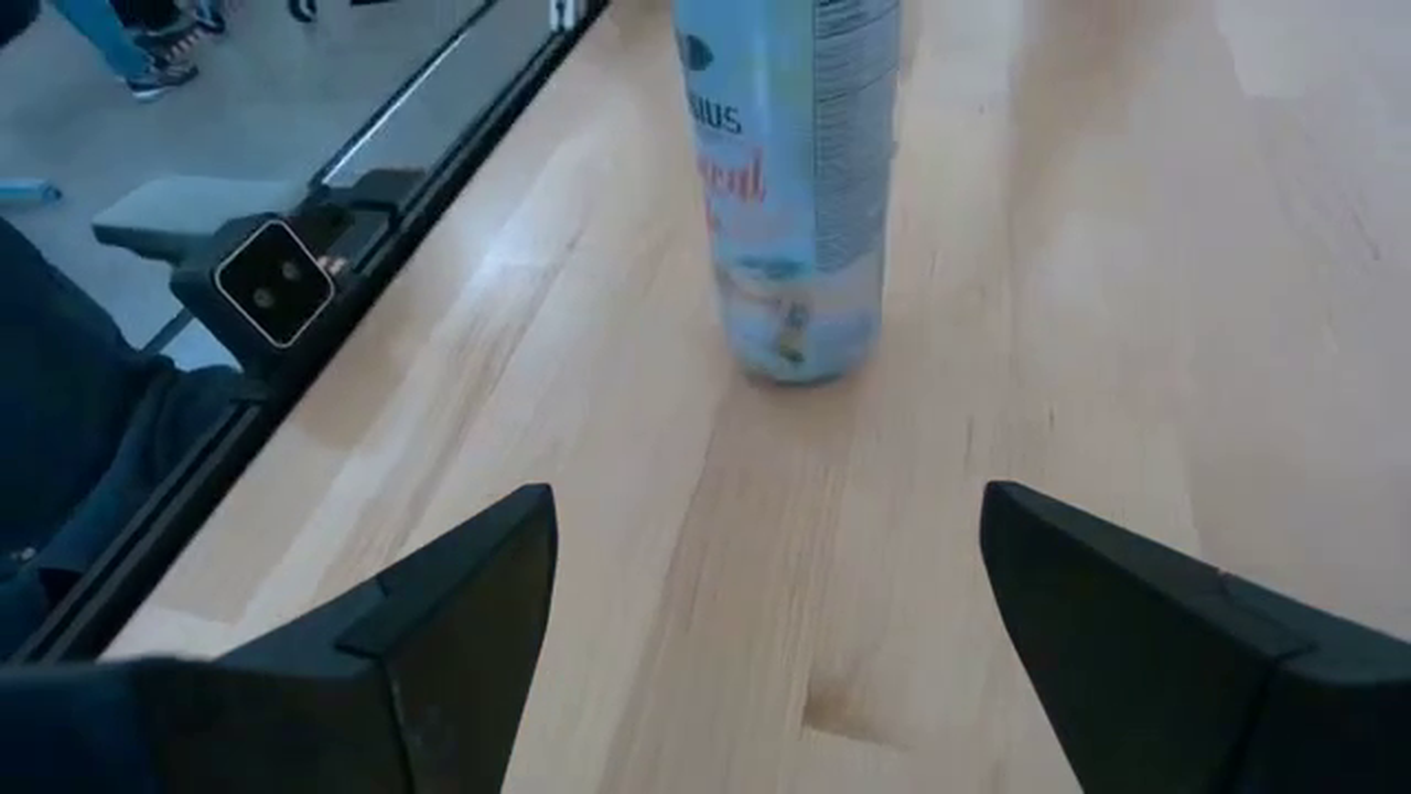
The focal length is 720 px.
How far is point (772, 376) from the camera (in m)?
0.250
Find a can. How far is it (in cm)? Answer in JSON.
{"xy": [788, 186], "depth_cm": 19.0}
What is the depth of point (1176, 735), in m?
0.068
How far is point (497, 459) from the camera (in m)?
0.260
